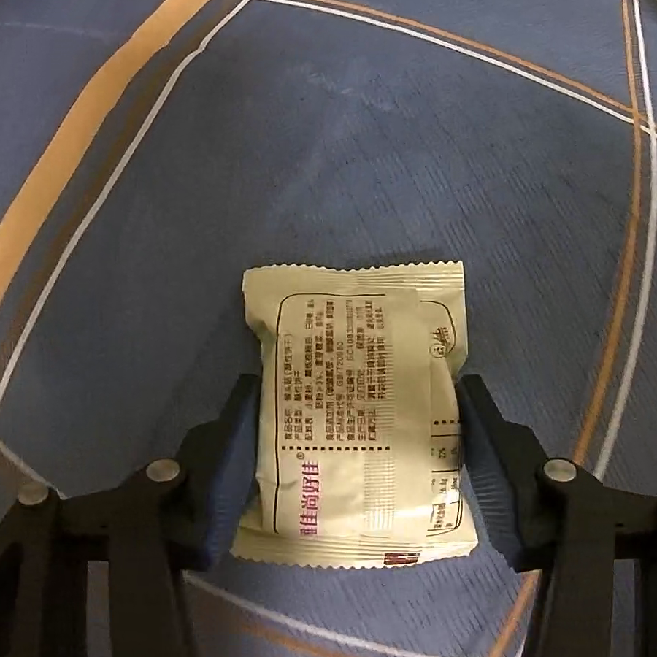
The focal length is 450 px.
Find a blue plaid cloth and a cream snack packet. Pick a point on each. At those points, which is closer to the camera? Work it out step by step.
Blue plaid cloth: at (358, 120), depth ≈ 16.0 cm
Cream snack packet: at (358, 412), depth ≈ 10.5 cm
Comparison: 10.5 < 16.0
Closer: cream snack packet
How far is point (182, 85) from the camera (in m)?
0.17
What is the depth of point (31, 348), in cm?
12.7
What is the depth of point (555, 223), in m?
0.15
